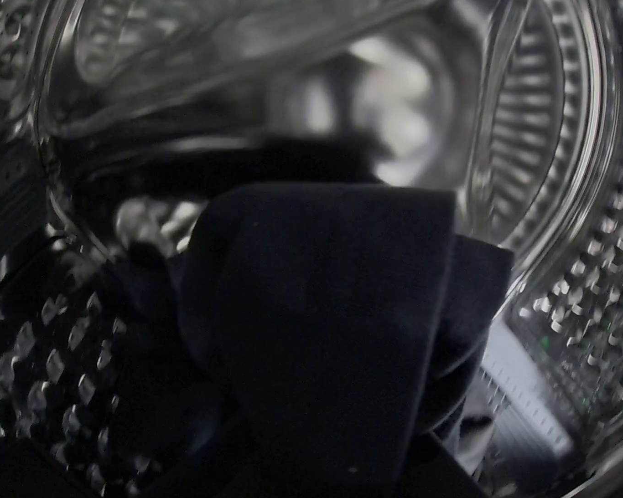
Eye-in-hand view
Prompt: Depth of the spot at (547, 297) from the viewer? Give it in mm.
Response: approximately 176 millimeters

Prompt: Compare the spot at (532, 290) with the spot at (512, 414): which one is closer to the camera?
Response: the spot at (512, 414)

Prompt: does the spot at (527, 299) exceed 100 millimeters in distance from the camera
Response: yes

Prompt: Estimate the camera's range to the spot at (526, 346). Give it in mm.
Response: approximately 171 millimeters

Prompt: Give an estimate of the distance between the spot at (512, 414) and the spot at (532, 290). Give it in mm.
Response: approximately 147 millimeters

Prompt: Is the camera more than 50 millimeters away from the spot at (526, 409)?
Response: yes

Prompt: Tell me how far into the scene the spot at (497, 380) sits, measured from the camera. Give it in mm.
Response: approximately 148 millimeters

